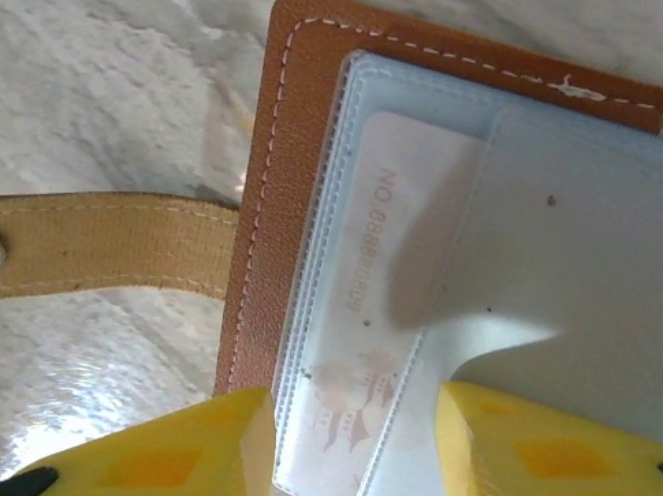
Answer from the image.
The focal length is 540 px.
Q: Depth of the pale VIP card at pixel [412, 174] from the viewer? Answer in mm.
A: Roughly 82 millimeters.
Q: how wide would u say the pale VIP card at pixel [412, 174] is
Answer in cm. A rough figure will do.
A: Roughly 2 centimeters.
